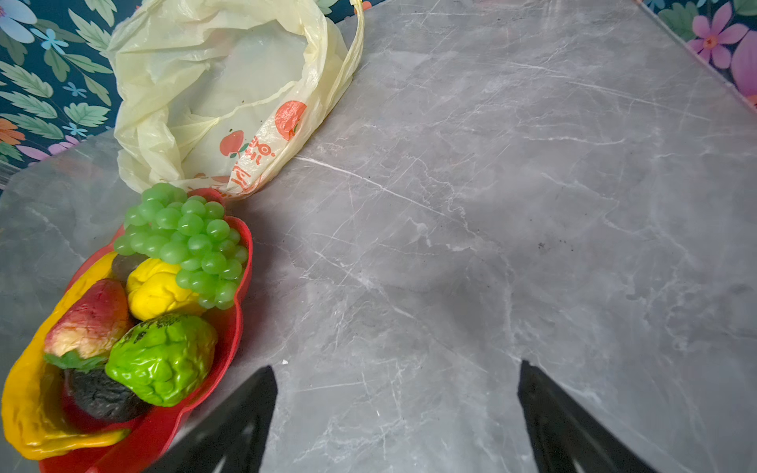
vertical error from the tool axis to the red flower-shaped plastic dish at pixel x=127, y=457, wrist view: 148mm down
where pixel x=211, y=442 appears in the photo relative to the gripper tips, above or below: below
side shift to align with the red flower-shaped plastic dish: 203mm left
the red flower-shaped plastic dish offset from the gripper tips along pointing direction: 46mm
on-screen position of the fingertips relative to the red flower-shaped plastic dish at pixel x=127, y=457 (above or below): above
